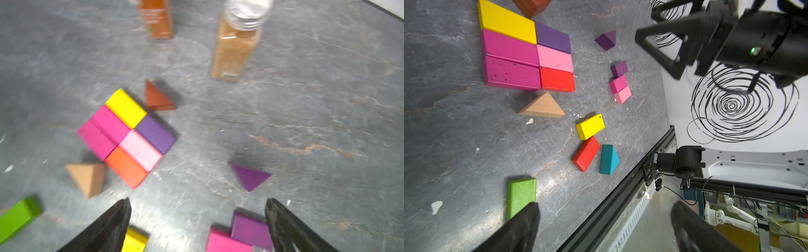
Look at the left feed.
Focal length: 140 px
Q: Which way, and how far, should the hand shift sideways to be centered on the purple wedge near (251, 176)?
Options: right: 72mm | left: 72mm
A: right: 72mm
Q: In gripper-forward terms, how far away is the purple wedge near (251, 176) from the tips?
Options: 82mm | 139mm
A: 82mm
